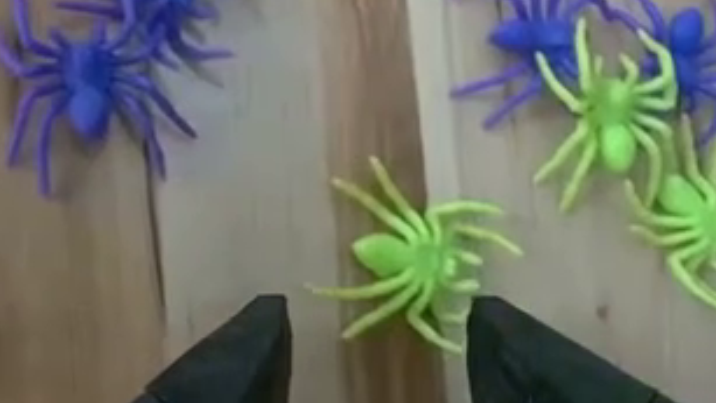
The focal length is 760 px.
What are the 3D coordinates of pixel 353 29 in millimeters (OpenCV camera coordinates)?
(-1, -29, 127)

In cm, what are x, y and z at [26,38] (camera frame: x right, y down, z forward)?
(-4.9, -2.4, 10.9)

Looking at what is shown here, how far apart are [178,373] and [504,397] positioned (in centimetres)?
3.8

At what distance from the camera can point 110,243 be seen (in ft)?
0.364

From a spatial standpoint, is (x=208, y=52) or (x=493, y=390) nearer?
(x=493, y=390)

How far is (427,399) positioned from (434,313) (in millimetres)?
14

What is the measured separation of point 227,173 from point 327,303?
26 mm

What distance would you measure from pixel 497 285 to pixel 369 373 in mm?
27

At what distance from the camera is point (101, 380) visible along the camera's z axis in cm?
10.8

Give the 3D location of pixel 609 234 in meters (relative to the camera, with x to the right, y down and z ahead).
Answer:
(0.044, 0.006, 0.135)

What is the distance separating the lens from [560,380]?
78 mm

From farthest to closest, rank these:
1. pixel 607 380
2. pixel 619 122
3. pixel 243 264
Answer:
1. pixel 619 122
2. pixel 243 264
3. pixel 607 380

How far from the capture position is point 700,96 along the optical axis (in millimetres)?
144

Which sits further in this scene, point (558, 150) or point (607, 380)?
point (558, 150)

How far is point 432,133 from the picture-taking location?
128mm

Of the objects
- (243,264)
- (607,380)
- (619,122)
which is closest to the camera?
(607,380)

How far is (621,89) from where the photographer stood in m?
0.136

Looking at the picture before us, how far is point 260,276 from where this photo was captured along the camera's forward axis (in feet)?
0.383

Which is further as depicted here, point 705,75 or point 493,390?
point 705,75

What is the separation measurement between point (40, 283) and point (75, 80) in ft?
0.101

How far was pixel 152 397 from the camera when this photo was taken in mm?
72

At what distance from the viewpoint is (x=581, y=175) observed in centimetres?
13.4

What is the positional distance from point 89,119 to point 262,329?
4.5 centimetres
